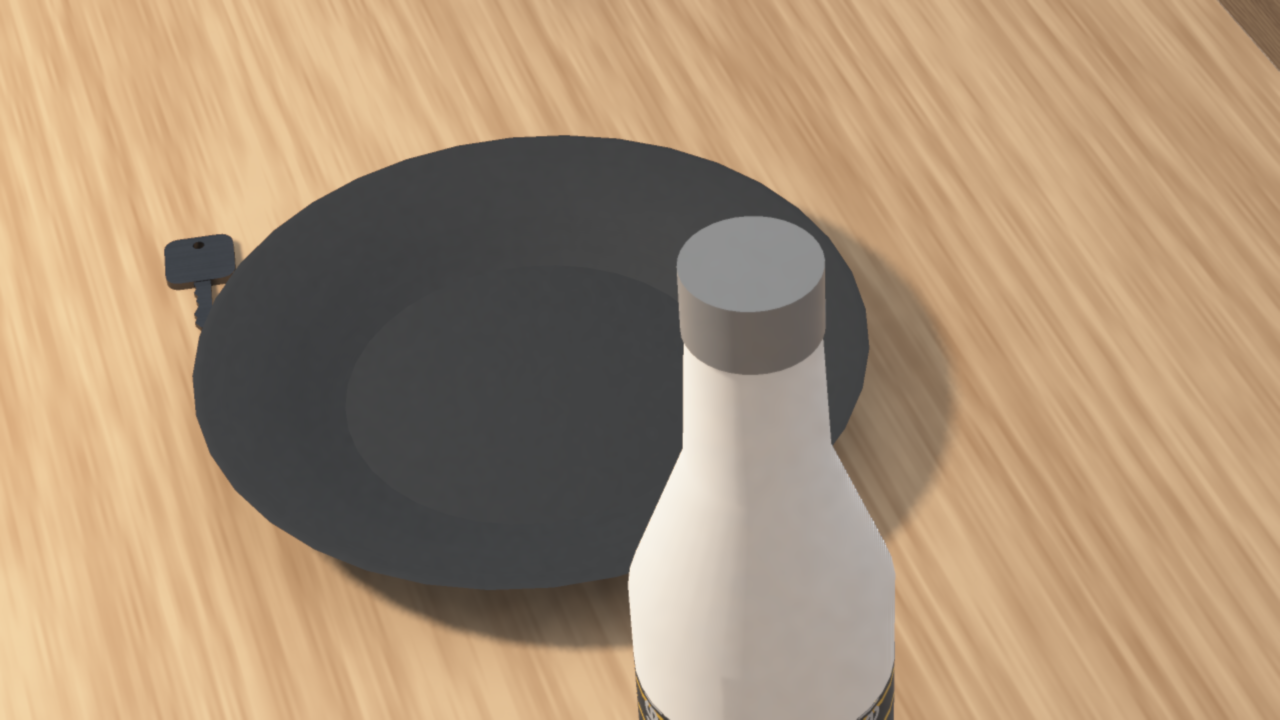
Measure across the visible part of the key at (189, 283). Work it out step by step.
True span ≈ 2.0 cm
Edge pixels: (167, 285), (227, 280)
Apparent span = √((227 - 167)² + (285 - 280)²) = 60 px
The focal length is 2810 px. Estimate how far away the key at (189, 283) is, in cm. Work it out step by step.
Distance = focal length · true span / apparent span = 2810 · 2.0 / 60 = 93.7 cm
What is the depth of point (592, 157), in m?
0.94
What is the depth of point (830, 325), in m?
0.87
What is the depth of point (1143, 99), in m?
0.98
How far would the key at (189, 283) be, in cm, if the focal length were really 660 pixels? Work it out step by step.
Distance = focal length · true span / apparent span = 660 · 2.0 / 60 = 22.0 cm
